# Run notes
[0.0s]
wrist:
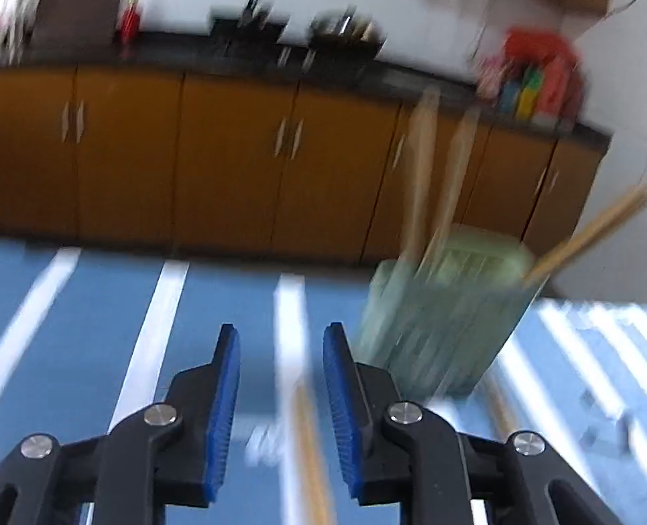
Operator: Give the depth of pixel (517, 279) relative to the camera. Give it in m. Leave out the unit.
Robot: 0.304
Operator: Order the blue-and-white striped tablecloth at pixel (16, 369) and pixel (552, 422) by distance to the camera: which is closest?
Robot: blue-and-white striped tablecloth at pixel (16, 369)
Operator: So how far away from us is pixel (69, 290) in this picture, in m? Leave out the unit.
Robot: 0.379
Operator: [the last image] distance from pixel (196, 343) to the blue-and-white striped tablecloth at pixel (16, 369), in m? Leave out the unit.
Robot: 0.174
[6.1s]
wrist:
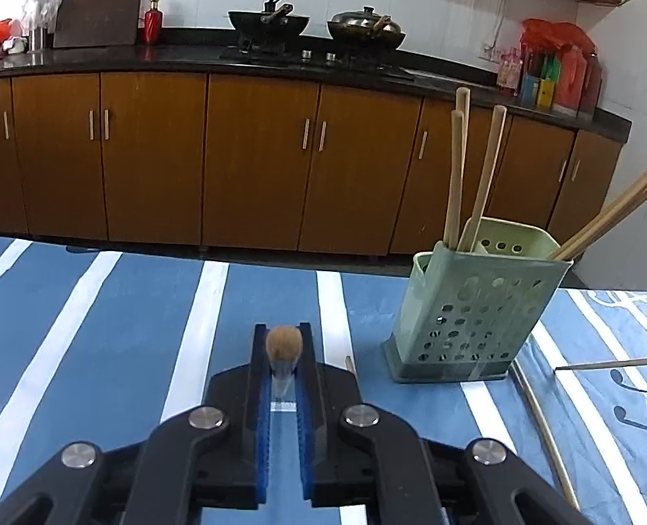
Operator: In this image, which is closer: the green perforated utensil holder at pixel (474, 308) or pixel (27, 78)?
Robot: green perforated utensil holder at pixel (474, 308)
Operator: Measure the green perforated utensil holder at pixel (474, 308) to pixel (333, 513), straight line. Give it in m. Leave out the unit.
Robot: 0.196
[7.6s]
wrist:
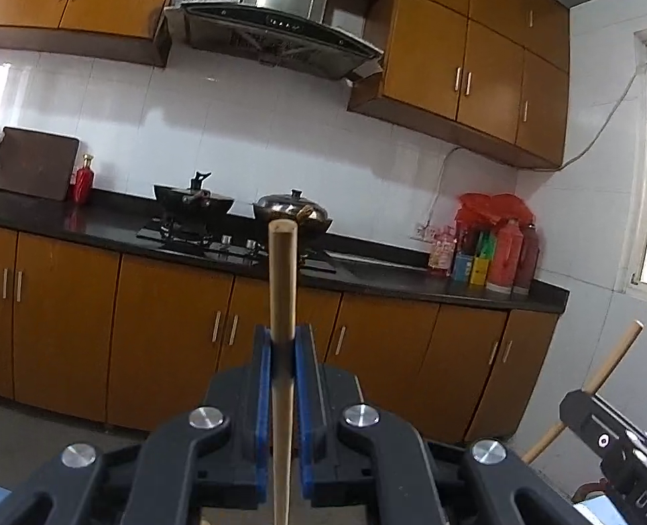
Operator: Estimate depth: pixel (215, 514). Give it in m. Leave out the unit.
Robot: 1.113
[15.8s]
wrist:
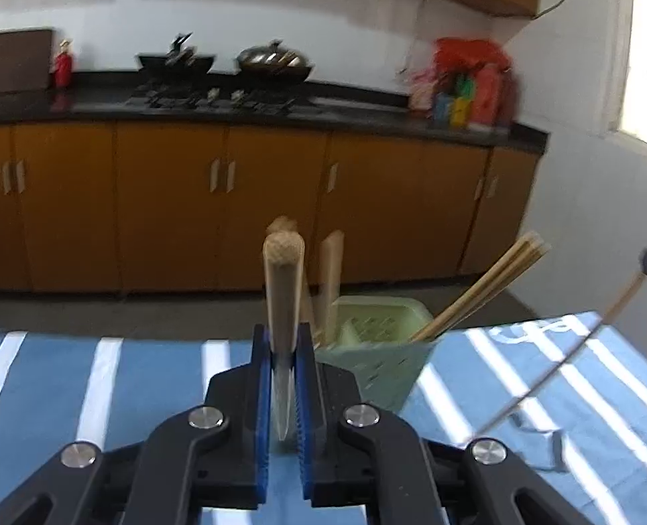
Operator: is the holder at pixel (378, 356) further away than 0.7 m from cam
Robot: no
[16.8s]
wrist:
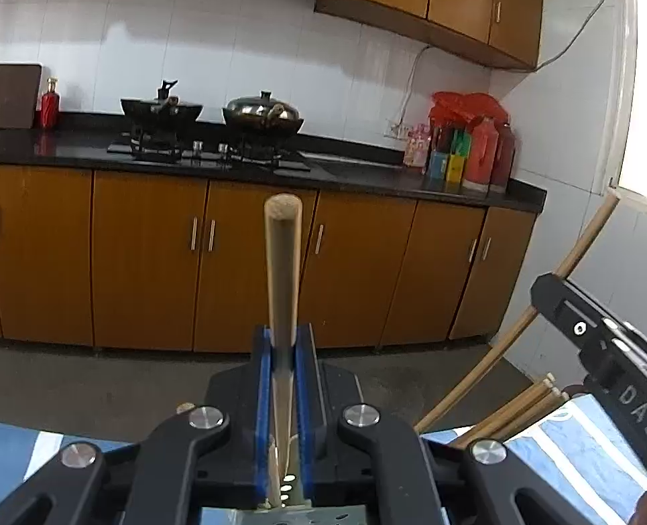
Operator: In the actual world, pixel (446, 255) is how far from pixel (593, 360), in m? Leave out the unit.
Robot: 1.668
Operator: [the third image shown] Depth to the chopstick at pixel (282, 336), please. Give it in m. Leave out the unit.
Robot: 0.108
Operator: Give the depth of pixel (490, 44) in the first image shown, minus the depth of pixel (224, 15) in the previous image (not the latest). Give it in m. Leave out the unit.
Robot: 0.268
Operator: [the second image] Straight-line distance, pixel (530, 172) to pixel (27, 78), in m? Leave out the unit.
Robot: 2.065
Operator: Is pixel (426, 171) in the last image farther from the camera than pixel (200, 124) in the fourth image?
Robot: yes
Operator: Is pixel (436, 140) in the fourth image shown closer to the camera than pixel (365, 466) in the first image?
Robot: no
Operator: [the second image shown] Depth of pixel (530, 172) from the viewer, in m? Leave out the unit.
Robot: 1.629
